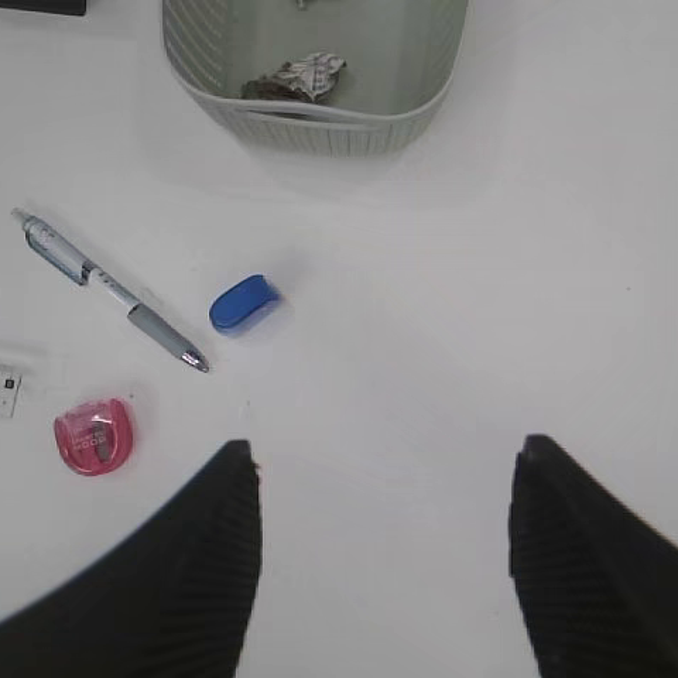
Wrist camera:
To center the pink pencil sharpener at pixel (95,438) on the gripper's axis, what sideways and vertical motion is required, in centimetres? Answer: Left 15.7 cm and down 15.3 cm
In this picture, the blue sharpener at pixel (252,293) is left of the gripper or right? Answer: Left
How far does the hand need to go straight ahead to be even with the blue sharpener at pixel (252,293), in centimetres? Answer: Roughly 26.1 cm
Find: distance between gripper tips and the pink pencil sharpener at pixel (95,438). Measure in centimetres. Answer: Roughly 31.8 cm
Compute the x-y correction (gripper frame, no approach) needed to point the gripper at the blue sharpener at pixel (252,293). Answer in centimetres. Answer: Left 6.8 cm and down 7.7 cm
